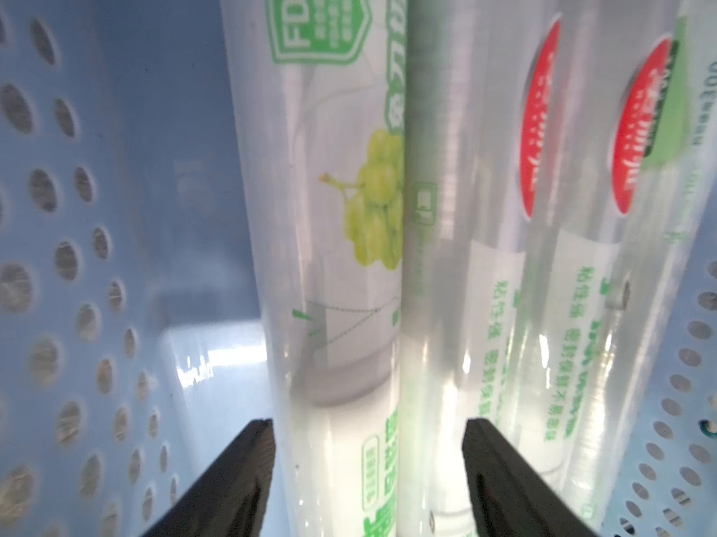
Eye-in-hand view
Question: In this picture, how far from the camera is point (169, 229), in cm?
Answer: 11 cm

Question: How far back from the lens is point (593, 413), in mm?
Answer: 151 mm

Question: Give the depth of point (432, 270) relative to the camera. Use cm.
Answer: 9 cm

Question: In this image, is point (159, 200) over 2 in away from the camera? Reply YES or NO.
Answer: YES

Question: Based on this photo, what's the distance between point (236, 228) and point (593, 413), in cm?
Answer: 19 cm

